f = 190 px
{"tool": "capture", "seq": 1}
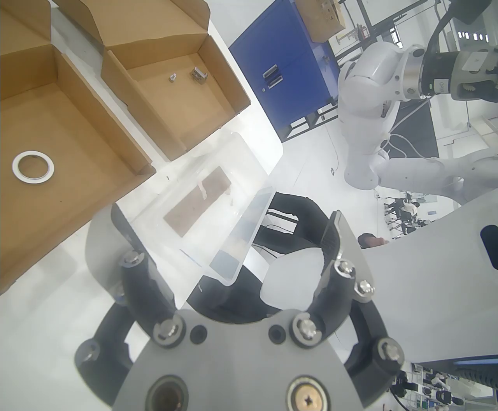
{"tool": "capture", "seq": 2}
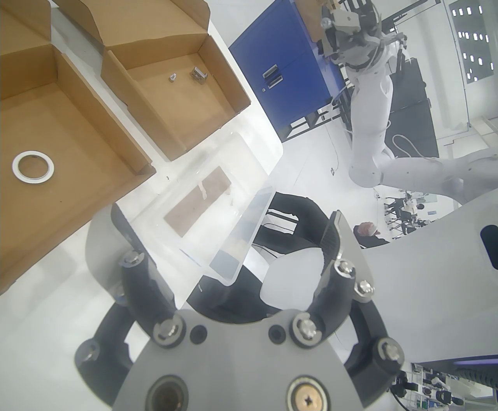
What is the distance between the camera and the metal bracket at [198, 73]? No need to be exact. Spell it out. Forty-nine centimetres.
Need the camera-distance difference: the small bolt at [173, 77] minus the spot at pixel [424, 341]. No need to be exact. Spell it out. Twenty centimetres.
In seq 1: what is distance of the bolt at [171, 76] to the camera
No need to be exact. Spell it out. Forty-five centimetres.
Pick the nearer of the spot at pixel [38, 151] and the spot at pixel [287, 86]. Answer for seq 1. The spot at pixel [38, 151].
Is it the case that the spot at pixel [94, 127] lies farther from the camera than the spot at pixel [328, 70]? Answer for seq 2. No.
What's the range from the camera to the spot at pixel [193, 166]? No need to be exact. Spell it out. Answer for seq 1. Forty-six centimetres.
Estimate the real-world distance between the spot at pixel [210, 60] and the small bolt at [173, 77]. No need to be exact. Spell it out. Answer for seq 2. Sixteen centimetres.
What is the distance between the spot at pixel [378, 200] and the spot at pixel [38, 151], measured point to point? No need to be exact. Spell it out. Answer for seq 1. Six hundred sixty-four centimetres.
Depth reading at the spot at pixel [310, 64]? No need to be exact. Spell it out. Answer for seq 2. One hundred five centimetres.
